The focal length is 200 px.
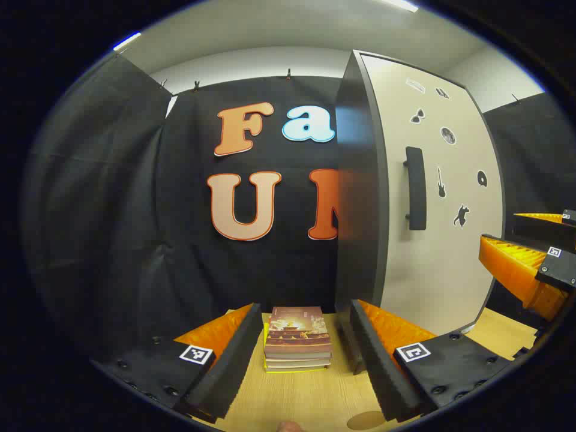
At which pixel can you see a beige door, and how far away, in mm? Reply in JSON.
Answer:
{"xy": [437, 198], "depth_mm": 259}

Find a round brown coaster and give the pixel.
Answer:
(366, 420)

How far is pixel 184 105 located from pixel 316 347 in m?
1.30

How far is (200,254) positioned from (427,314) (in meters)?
0.85

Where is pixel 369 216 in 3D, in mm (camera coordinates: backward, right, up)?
(-332, 151, 0)

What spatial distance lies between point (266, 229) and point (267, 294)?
32.2 cm

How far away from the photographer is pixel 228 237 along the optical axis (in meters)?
0.77

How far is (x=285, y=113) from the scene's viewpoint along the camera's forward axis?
777 millimetres

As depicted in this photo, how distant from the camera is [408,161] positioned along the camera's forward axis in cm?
22.2

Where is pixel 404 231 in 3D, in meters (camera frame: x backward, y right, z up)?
(-0.269, 0.187, -0.029)

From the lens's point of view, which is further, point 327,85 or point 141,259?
point 327,85

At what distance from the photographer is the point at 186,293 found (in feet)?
2.44

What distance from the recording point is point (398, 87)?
10.36 inches

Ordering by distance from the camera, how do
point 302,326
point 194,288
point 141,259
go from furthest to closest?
1. point 194,288
2. point 141,259
3. point 302,326

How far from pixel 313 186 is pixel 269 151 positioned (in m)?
0.25

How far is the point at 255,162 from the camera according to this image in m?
0.77

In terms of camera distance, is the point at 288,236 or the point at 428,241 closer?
the point at 428,241

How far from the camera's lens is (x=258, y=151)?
769 millimetres

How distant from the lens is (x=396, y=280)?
0.27 meters
